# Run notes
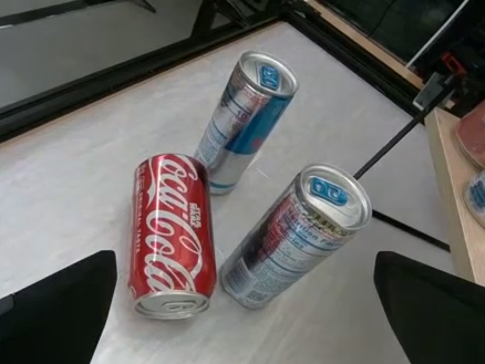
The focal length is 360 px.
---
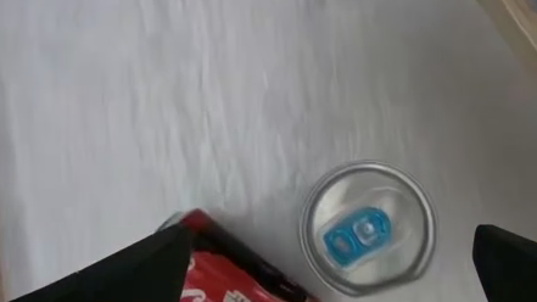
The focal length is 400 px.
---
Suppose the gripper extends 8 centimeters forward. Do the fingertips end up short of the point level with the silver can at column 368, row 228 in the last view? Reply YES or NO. NO
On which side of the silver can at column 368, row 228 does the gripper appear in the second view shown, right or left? left
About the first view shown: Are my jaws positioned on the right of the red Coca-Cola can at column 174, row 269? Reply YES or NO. YES
